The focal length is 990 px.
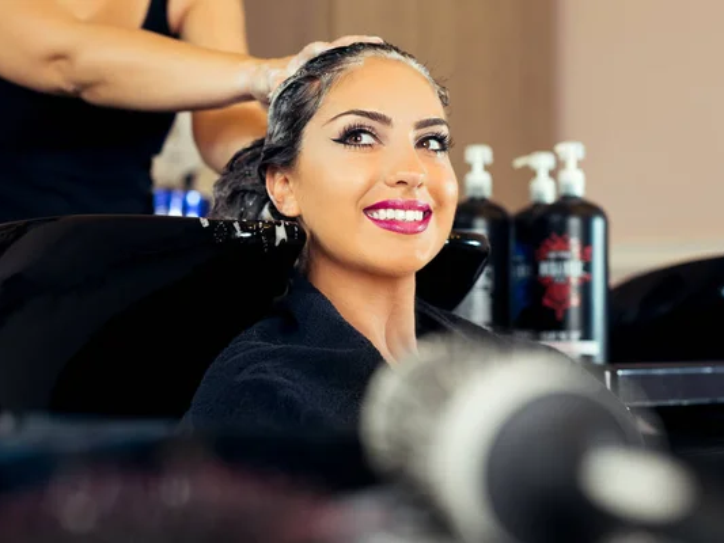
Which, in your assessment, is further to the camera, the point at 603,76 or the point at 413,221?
the point at 603,76

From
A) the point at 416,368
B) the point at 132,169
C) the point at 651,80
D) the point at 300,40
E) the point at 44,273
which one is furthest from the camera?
the point at 300,40

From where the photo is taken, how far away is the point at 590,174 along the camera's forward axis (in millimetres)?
2039

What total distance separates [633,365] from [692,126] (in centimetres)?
117

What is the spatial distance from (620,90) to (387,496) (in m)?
1.87

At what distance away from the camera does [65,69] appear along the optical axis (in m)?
0.99

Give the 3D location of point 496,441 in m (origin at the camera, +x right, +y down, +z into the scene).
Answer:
(0.03, 0.04, 0.24)

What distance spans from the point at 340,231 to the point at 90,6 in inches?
19.5

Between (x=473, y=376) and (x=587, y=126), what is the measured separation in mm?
1886

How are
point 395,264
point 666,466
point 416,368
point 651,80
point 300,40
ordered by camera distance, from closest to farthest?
point 666,466, point 416,368, point 395,264, point 651,80, point 300,40

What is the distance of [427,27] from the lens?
2159mm

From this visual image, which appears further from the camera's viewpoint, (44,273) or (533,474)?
(44,273)

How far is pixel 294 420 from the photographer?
0.55 metres

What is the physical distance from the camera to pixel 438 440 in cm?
24

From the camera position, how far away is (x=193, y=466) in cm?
25

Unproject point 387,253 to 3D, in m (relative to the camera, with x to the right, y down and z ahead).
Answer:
(0.02, -0.01, 0.80)

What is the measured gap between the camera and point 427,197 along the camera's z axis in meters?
0.81

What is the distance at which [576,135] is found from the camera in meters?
2.08

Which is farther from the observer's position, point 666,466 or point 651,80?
point 651,80

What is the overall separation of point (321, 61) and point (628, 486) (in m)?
0.66

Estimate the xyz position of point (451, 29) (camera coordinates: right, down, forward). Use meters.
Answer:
(0.19, -0.52, 2.15)

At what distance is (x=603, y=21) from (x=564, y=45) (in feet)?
0.33

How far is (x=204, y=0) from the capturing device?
1.25 metres
